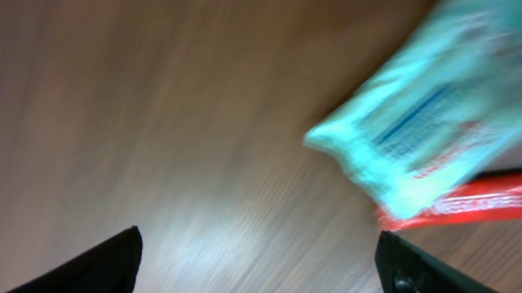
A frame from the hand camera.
tool tip to the teal packet located at (424, 114), in tool frame
Answer in meters. No need to be exact. Answer in JSON. Count right and down and forward as positive. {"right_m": 0.10, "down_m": -0.02, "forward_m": 0.08}
Is 0.1 meters more than the distance from the fingertips to the red packet located at (468, 199)? Answer in JSON. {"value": false}
